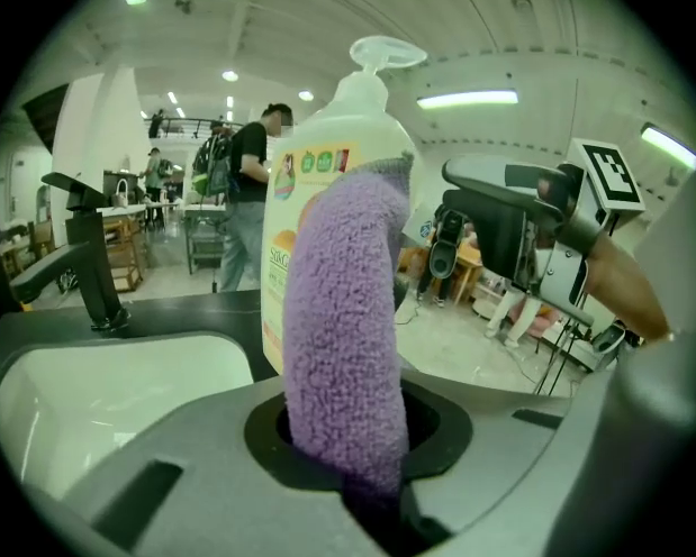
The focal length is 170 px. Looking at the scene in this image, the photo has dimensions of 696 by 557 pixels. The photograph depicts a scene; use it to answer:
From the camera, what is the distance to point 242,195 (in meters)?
1.004

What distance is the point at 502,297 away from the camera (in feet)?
7.782

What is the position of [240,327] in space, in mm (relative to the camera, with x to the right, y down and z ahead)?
(-168, 76, 234)

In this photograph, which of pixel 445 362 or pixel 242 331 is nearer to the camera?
pixel 242 331

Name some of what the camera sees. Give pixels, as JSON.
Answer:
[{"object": "cloth", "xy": [343, 331]}]

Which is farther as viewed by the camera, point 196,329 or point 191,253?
point 191,253

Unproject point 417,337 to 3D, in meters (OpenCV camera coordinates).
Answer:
(0.769, 0.652, 1.744)

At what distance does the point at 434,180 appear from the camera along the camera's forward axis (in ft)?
11.246

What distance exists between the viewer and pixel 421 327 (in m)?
1.932

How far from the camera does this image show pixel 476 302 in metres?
2.667

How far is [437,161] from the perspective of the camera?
323.2cm

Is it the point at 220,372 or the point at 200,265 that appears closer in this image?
the point at 220,372

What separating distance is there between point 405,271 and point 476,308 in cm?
165.8

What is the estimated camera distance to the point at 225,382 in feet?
0.500

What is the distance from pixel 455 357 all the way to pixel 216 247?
3.197 m

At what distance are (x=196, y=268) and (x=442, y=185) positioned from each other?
190.30 inches

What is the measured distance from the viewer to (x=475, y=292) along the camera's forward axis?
10.030 feet

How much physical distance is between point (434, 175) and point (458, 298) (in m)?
2.865
